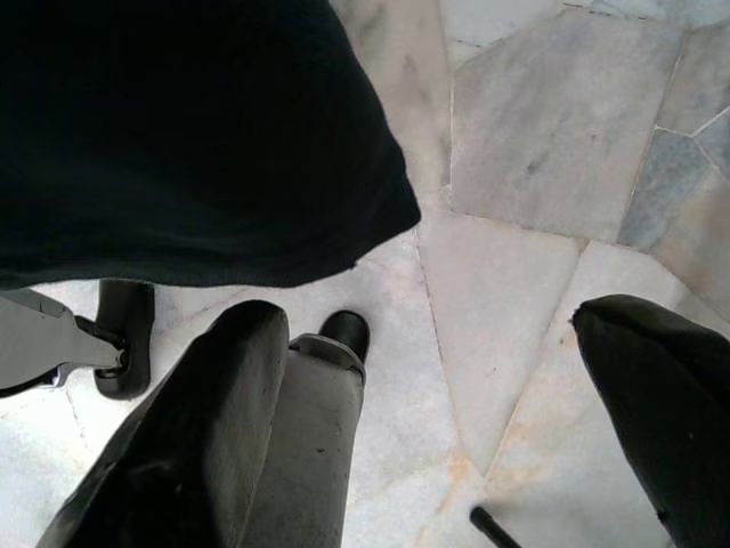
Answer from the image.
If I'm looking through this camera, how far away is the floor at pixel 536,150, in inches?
24.1
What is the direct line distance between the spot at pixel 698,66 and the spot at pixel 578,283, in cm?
32.8
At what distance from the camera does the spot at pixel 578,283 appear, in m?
0.625
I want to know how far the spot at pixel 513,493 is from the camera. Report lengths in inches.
25.2
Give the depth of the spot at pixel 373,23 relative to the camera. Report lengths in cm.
59.6
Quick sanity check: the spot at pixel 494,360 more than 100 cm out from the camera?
Nope
